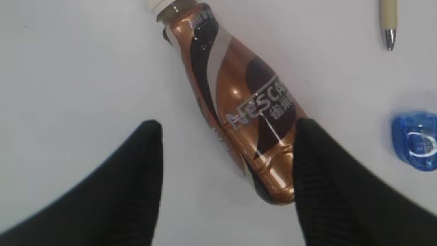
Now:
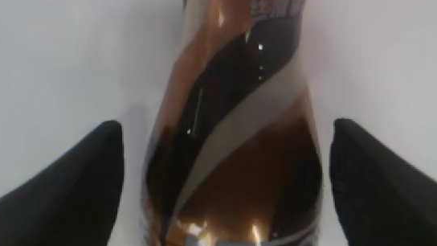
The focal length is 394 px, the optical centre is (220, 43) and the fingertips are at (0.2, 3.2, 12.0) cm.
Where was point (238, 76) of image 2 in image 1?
[202, 50]
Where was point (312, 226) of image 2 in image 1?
[272, 80]
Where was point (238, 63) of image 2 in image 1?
[199, 46]
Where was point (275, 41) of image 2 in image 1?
[207, 30]
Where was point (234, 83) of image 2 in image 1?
[203, 52]
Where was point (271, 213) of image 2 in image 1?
[245, 85]
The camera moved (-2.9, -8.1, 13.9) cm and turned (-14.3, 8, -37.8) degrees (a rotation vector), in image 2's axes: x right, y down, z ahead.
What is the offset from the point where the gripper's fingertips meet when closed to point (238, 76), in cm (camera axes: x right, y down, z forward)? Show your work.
Same point in image 1: (202, 50)
Lens distortion: small
Without the rotation = (202, 50) rotated by (14.3, -8, 37.8) degrees = (180, -75)
Parallax in y = -75 − 76 = -151 px
Pixels from centre = -75 − 43 = -118 px
Depth = (focal length × move down − pixels from centre × move ahead) ÷ parallax = (394 × (-8.1) − (-118) × 13.9) ÷ (-151) = (-3191.4 − (-1640.2)) ÷ (-151) = -1551.2 ÷ (-151) = 10.3 cm
Right of the camera = (x − centre x) × depth ÷ focal length = (238 − 220) × 10.3 ÷ 394 = 0.5 cm
Down from the camera = (y − centre y) × depth ÷ focal length = (76 − 43) × 10.3 ÷ 394 = 0.9 cm
Offset = (right, down, depth) − fingertips = (0.5, 0.9, 10.3) − (0.2, 3.2, 12.0) = (0.3, -2.3, -1.7) cm
Is that point where the fingertips would close? no
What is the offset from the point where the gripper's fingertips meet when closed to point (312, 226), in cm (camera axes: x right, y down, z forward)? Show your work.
Same point in image 1: (272, 80)
Lens distortion: small
Without the rotation = (272, 80) rotated by (14.3, -8, 37.8) degrees = (218, -5)
Parallax in y = -5 − 226 = -231 px
Pixels from centre = -5 − 43 = -48 px
Depth = (focal length × move down − pixels from centre × move ahead) ÷ parallax = (394 × (-8.1) − (-48) × 13.9) ÷ (-231) = (-3191.4 − (-667.2)) ÷ (-231) = -2524.2 ÷ (-231) = 10.9 cm
Right of the camera = (x − centre x) × depth ÷ focal length = (312 − 220) × 10.9 ÷ 394 = 2.5 cm
Down from the camera = (y − centre y) × depth ÷ focal length = (226 − 43) × 10.9 ÷ 394 = 5.1 cm
Offset = (right, down, depth) − fingertips = (2.5, 5.1, 10.9) − (0.2, 3.2, 12.0) = (2.3, 1.9, -1.1) cm
Is that point where the fingertips would close? maybe
